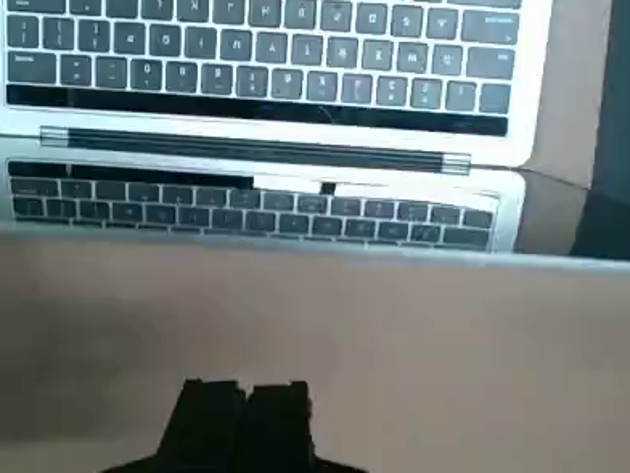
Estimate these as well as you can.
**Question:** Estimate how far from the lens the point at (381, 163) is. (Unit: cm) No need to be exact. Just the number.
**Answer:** 34

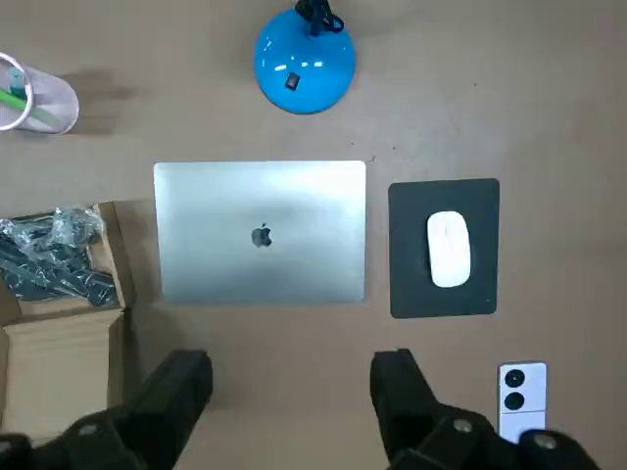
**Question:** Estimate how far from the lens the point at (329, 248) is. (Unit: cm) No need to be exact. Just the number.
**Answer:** 56

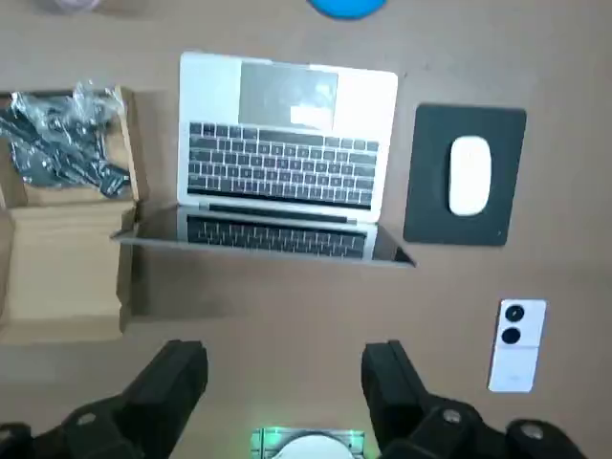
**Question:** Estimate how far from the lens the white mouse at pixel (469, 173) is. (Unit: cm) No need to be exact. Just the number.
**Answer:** 53

